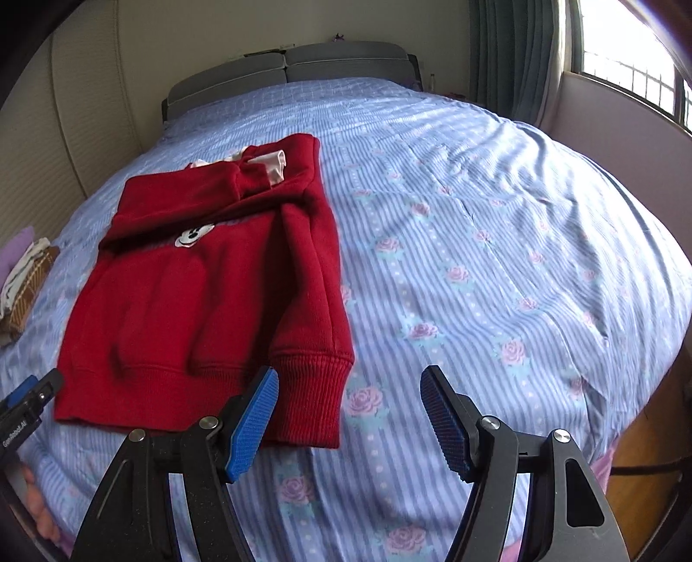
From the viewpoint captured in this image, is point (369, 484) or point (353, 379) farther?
point (353, 379)

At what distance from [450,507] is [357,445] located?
6.5cm

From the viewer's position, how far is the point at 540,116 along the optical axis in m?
1.030

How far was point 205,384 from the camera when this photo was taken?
0.156m

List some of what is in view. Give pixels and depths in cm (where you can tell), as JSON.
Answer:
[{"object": "sweater", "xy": [195, 303], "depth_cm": 19.8}, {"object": "grey headboard", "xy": [294, 69]}]

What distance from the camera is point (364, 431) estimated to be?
0.441 ft

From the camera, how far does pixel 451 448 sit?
0.240 ft

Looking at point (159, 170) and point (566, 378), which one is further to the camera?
point (159, 170)

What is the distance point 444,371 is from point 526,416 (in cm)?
6.4

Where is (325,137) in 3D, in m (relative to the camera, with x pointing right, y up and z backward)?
(-0.043, 0.281, -0.407)

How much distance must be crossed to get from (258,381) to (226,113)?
4.815 feet

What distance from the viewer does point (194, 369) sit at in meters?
0.162

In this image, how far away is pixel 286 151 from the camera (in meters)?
0.310

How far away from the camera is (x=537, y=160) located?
14.37 inches

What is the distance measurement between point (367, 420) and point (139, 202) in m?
0.382

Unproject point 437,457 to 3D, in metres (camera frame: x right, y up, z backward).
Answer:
(0.048, -0.086, -0.119)

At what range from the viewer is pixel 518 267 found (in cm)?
21.4
